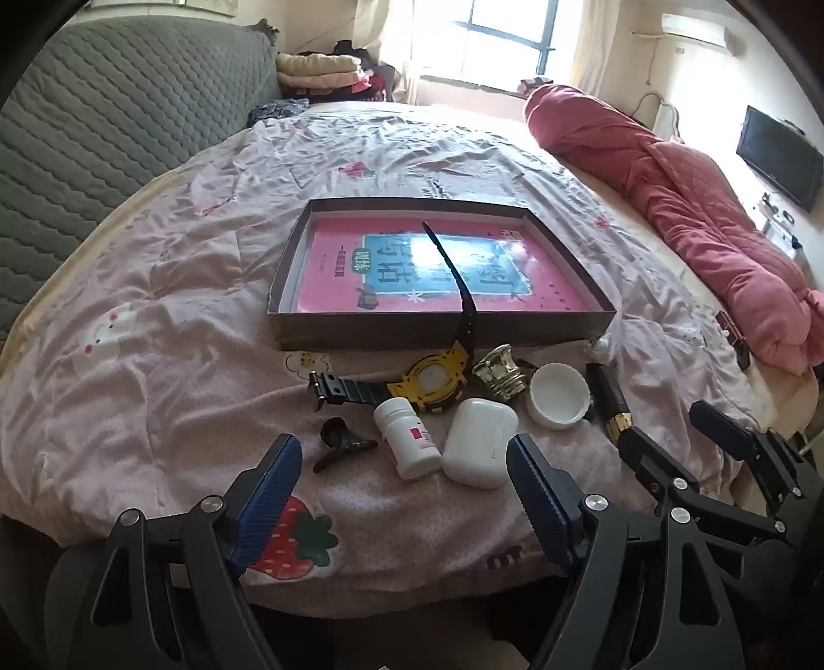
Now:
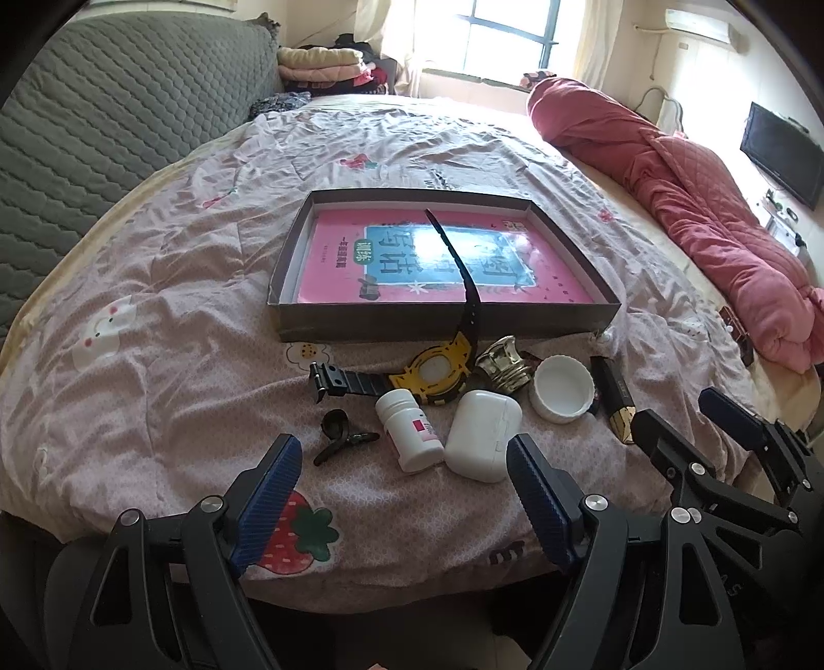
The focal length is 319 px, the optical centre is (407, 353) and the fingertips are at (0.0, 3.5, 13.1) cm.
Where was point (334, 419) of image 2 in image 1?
[333, 428]
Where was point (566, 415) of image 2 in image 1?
[561, 422]
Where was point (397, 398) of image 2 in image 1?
[395, 406]
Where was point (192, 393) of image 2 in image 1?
[192, 400]
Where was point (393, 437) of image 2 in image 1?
[391, 445]
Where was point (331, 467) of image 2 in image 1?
[331, 475]
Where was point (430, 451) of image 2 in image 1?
[428, 458]
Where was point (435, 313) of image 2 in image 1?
[432, 322]
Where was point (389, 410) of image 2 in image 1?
[387, 418]
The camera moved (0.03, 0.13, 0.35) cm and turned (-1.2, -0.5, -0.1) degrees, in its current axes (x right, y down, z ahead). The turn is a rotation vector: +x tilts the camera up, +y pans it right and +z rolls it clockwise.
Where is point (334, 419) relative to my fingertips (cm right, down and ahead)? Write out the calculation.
Same point in image 1: (333, 428)
Lens distortion: small
With the camera's turn undone = (333, 428) rotated by (1.2, 0.5, 0.1) degrees = (336, 421)
Parallax in x = 336 - 334 = 2 px, too small to triangulate
Depth ~ 18.8 cm
Right of the camera ~ -4.4 cm
Down from the camera ~ 4.1 cm
Offset = (right, down, depth) - fingertips = (-4.4, 4.1, 18.8) - (0.0, 3.5, 13.1) = (-4.4, 0.6, 5.7) cm
Between the fingers? no
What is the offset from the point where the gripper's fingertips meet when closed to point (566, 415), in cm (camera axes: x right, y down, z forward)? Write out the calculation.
Same point in image 1: (561, 422)
Lens distortion: too large to triangulate
Depth ~ 20.2 cm
Right of the camera ~ 11.2 cm
Down from the camera ~ 4.4 cm
Offset = (right, down, depth) - fingertips = (11.2, 4.4, 20.2) - (0.0, 3.5, 13.1) = (11.2, 0.9, 7.1) cm
Between the fingers? no
